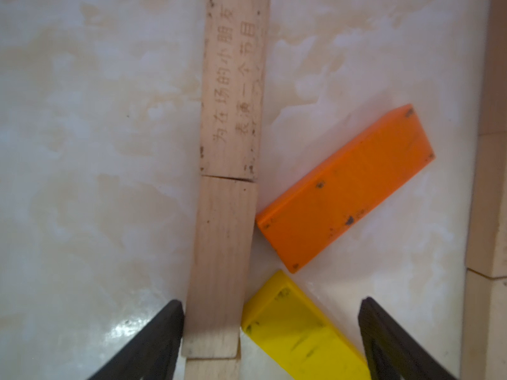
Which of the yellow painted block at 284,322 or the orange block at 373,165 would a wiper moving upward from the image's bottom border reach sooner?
The yellow painted block
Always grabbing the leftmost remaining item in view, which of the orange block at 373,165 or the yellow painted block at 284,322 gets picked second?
The orange block
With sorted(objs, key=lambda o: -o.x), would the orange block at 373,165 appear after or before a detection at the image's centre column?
Before
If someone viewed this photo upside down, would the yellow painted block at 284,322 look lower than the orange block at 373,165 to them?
No
